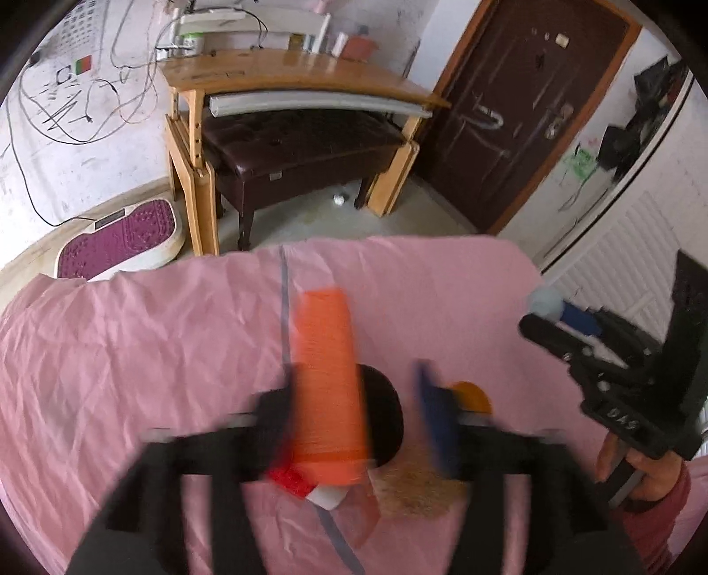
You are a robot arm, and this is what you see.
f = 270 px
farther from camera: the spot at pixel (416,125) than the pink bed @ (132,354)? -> yes
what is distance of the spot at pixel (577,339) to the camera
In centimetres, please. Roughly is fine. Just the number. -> 12
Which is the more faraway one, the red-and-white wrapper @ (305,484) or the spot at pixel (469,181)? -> spot at pixel (469,181)
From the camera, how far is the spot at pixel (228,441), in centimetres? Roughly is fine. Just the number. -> 7
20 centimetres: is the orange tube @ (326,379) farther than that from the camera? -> no
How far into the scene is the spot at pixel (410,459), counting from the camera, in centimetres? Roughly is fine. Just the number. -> 12
